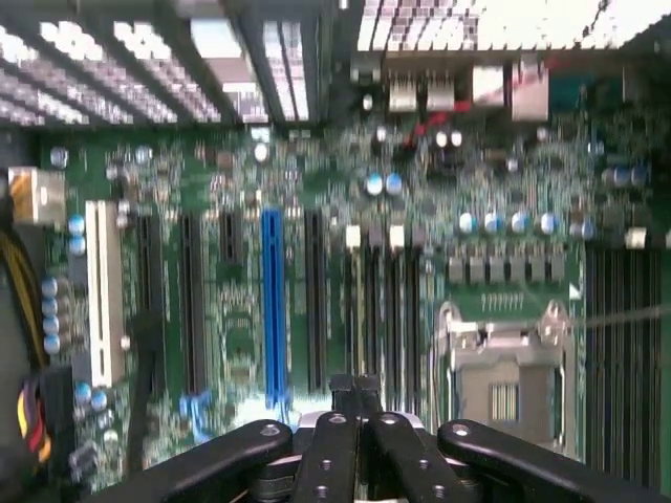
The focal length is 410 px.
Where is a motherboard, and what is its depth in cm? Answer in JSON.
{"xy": [409, 254], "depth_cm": 20.6}
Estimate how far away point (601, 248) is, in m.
0.205
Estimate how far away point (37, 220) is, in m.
0.185
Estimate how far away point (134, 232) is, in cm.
20.6
